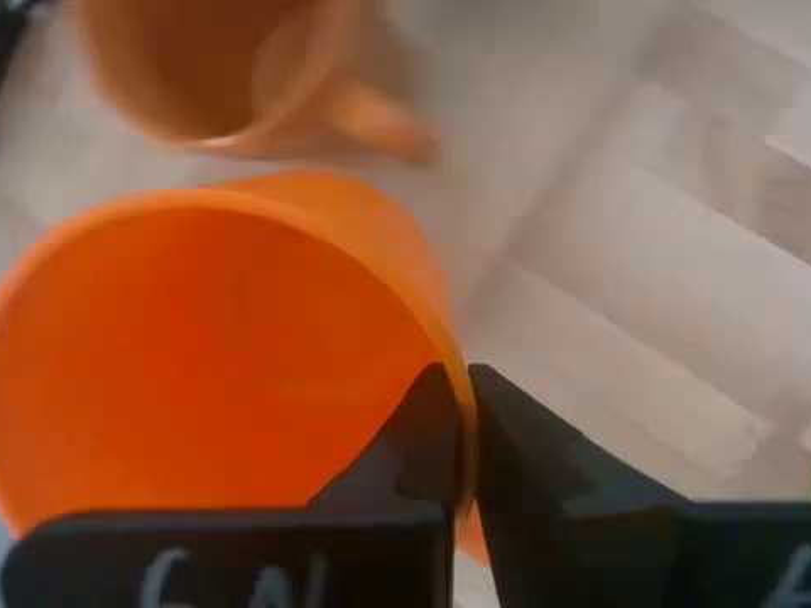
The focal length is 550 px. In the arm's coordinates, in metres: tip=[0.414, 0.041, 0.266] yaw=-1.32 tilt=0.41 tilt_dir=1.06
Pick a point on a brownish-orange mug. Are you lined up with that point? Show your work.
Brownish-orange mug: at (247, 56)
Spot straight below the gripper: (552, 303)
Offset right in the picture ≈ -0.124 m
Offset up in the picture ≈ 0.119 m
Picture right, in the arm's axes = (cos(yaw), sin(yaw)) = (cos(-1.32), sin(-1.32)) = (0.248, -0.969)
Picture up, in the arm's axes = (-sin(yaw), cos(yaw)) = (0.969, 0.248)
Move = offset right × picture right + offset up × picture up = -0.124 × (0.248, -0.969) + 0.119 × (0.969, 0.248) = (0.085, 0.150) m
Target = tip + move = (0.414, 0.041) + (0.085, 0.150) = (0.499, 0.191) m
Length of the move = √(0.085² + 0.150²) = 0.172 m
Lined up (within 0.02 m)? 0.172 ≥ 0.02, so no
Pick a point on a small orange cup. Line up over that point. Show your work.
Small orange cup: at (208, 336)
Spot straight below the gripper: (552, 303)
Offset right in the picture ≈ -0.077 m
Offset up in the picture ≈ 0.006 m, ignoring height (the point only appears below the landing spot because of the viewpoint)
Picture right, in the arm's axes = (cos(yaw), sin(yaw)) = (cos(-1.32), sin(-1.32)) = (0.248, -0.969)
Picture up, in the arm's axes = (-sin(yaw), cos(yaw)) = (0.969, 0.248)
Move = offset right × picture right + offset up × picture up = -0.077 × (0.248, -0.969) + 0.006 × (0.969, 0.248) = (-0.013, 0.076) m
Target = tip + move = (0.414, 0.041) + (-0.013, 0.076) = (0.401, 0.117) m
Length of the move = √((-0.013)² + 0.076²) = 0.077 m
Lined up to begin with (within 0.02 m)? 0.077 ≥ 0.02, so no
